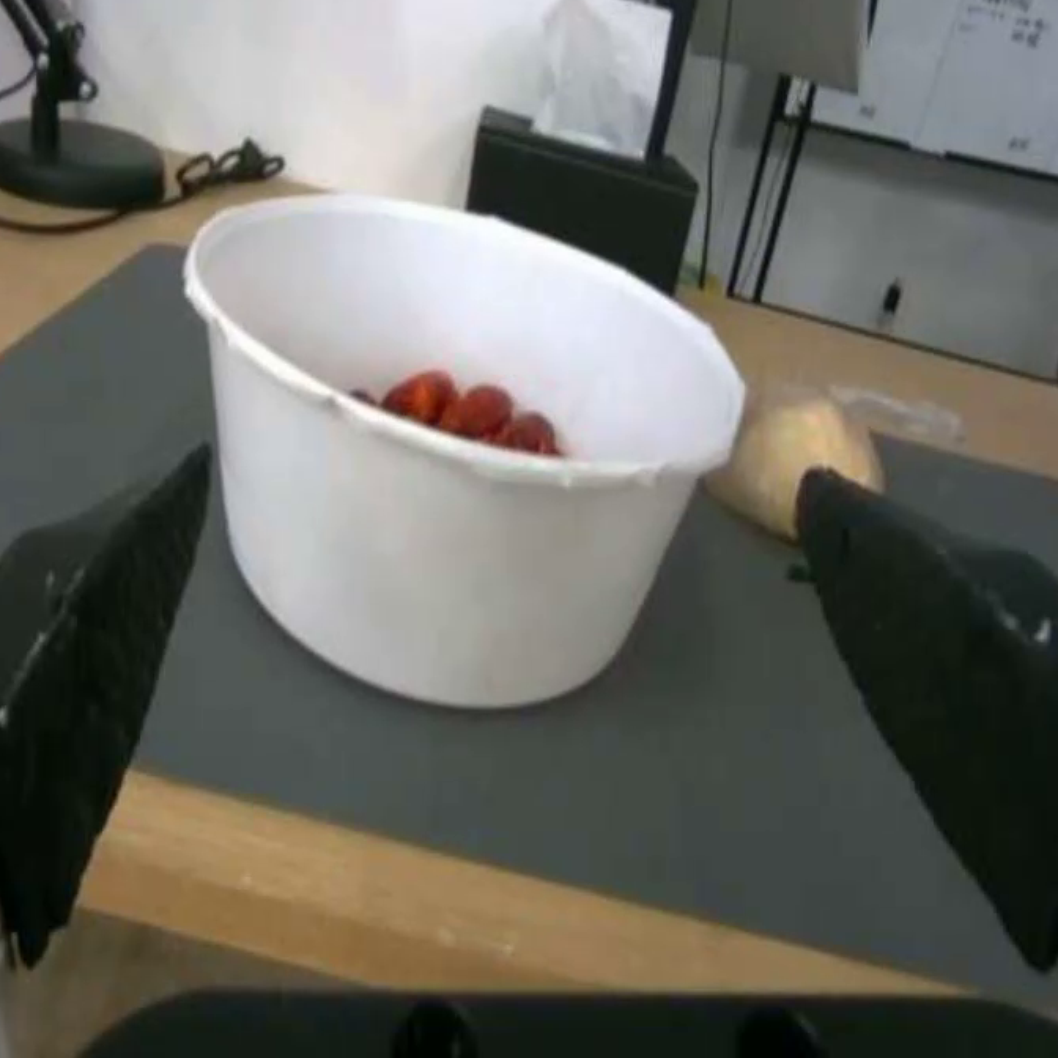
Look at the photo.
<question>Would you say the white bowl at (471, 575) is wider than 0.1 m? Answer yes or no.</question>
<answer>Yes</answer>
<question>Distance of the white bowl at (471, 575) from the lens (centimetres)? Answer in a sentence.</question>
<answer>The white bowl at (471, 575) lies at roughly 25.3 cm from the camera.</answer>
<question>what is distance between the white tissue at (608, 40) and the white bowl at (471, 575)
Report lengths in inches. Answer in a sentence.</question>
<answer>The actual distance between the white tissue at (608, 40) and the white bowl at (471, 575) is close to 21.5 in.</answer>
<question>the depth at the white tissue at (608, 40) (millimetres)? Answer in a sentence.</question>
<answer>Measured from the camera, the white tissue at (608, 40) is 672 mm away.</answer>
